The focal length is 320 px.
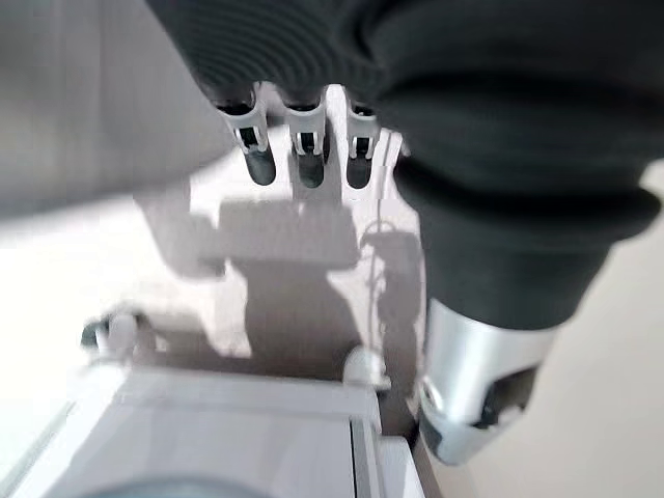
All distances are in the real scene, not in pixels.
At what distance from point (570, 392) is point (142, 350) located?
863mm

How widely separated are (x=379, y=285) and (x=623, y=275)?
15.99 inches

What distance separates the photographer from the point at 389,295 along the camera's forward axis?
0.723m

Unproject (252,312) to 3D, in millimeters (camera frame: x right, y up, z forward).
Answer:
(-172, -90, 753)

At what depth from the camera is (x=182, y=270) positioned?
0.723 metres

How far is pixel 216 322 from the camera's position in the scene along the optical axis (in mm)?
765

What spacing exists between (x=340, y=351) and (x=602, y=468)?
494 mm

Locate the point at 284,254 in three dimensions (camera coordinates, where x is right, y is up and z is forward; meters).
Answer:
(-0.090, 0.044, 0.702)

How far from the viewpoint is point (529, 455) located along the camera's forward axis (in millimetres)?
502

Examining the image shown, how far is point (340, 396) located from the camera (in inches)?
24.58

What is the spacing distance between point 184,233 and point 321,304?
0.336 meters

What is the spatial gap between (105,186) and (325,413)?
2.054 feet

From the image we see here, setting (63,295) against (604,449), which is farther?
(63,295)

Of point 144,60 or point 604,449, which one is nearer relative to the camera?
point 604,449

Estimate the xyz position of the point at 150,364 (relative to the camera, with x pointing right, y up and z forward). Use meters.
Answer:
(-0.437, -0.226, 0.811)

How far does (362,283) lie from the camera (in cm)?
71.7

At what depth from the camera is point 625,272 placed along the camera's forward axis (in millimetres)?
386

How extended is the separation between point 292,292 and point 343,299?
0.395ft

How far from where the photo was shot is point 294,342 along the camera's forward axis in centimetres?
77.5

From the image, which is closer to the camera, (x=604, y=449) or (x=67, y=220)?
(x=604, y=449)

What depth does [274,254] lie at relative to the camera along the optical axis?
2.306 feet
